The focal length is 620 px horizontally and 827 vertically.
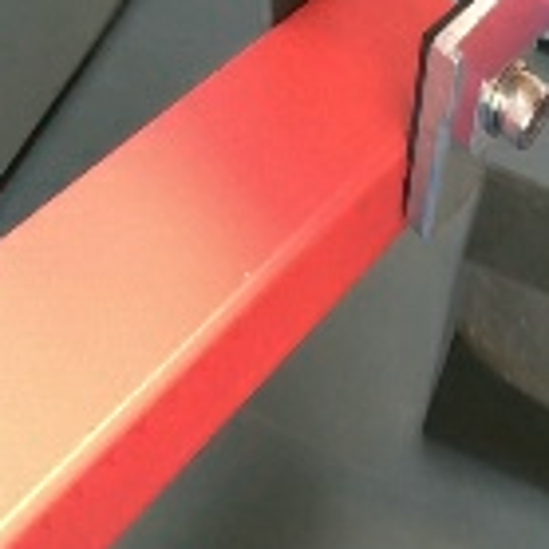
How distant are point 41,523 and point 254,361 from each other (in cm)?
4.5

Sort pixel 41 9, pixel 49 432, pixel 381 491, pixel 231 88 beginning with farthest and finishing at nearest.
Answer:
1. pixel 41 9
2. pixel 381 491
3. pixel 231 88
4. pixel 49 432

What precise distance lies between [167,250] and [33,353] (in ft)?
0.092

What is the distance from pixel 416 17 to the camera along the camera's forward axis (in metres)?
0.154

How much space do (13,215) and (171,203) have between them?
0.252 meters

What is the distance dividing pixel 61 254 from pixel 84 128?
26.8 centimetres

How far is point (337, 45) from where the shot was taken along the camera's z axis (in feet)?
0.494

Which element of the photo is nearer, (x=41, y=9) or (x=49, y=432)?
(x=49, y=432)

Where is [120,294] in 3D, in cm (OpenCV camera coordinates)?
(-2.9, 0.3, 12.1)

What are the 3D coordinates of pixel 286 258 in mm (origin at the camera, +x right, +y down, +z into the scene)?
(3, -2, 123)

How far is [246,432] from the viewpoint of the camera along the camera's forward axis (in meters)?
0.297

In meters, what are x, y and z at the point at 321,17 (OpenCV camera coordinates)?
(0.012, -0.049, 0.155)

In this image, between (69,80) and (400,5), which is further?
(69,80)

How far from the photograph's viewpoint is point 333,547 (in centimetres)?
27.4

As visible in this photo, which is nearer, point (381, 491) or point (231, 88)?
point (231, 88)

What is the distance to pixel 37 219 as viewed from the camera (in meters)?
0.131

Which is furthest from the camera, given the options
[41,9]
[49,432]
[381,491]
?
[41,9]

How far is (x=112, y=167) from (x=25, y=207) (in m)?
0.240

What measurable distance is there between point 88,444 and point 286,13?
0.093m

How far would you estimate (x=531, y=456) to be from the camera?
0.266 metres

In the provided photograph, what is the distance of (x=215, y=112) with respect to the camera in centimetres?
14.2

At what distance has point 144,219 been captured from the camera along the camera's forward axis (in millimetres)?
129

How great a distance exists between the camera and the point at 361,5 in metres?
0.157
